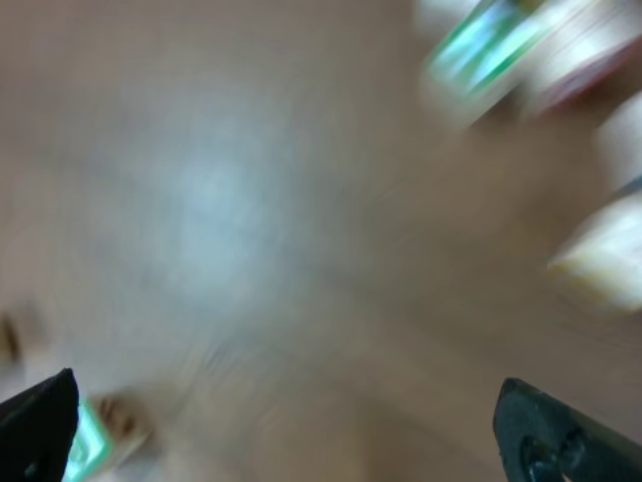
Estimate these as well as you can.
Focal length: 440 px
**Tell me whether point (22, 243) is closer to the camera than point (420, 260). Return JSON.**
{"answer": false}

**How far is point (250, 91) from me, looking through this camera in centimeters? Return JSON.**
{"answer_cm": 23.7}

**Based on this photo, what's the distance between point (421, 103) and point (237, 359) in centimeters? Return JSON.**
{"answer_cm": 15.4}

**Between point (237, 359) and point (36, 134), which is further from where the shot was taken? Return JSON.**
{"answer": "point (36, 134)"}

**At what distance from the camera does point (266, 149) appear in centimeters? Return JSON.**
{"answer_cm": 22.8}

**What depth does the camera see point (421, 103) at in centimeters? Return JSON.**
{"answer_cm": 21.7}

